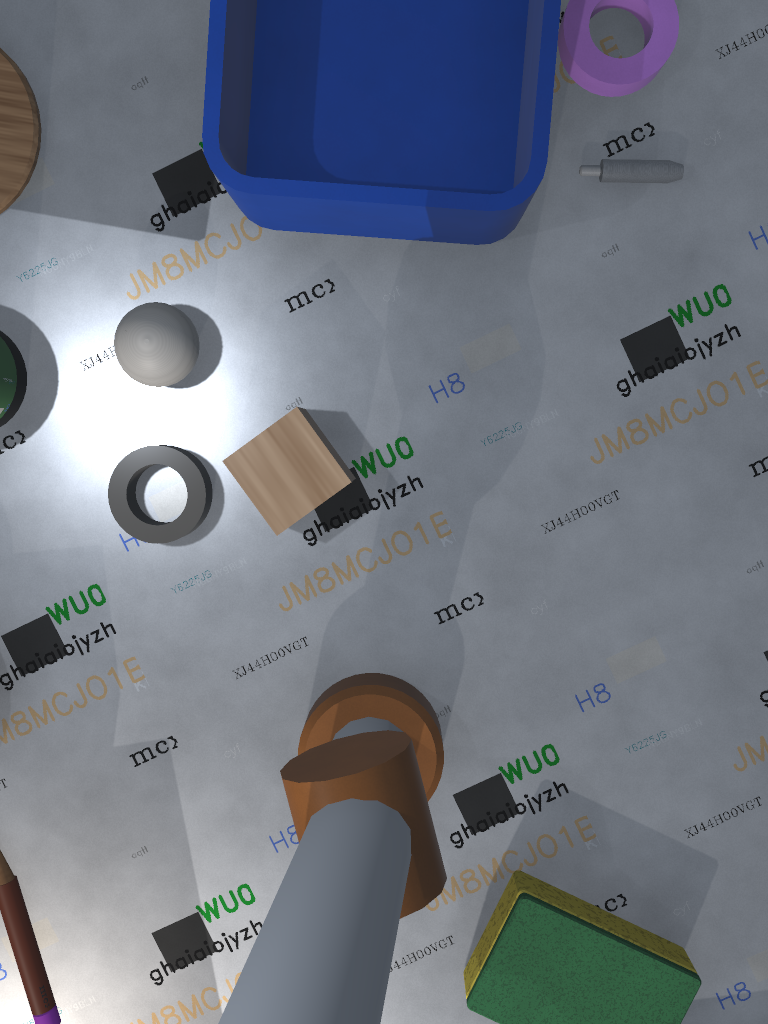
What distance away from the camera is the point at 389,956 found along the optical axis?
1.093 ft

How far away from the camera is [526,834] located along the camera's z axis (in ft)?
1.864

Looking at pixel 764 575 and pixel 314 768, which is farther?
pixel 764 575

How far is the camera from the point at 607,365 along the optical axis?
54.9 cm

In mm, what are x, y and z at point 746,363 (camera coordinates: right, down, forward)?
(191, -78, 547)

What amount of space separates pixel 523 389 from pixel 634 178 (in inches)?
4.75

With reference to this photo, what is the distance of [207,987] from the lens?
0.578 meters

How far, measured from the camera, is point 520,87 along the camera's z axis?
1.758 ft

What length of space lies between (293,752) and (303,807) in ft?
0.488

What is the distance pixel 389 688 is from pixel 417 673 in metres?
0.035

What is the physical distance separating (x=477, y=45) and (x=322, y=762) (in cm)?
36.7

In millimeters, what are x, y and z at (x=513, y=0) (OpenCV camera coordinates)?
(66, -263, 533)

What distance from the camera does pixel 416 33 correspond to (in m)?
0.535

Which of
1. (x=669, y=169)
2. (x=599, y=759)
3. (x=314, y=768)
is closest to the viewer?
(x=314, y=768)

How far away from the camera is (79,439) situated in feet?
1.827

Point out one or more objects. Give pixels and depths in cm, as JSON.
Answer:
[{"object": "ball", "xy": [156, 344], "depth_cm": 51.0}]

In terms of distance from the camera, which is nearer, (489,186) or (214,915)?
(489,186)

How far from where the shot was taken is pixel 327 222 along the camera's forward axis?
516 millimetres
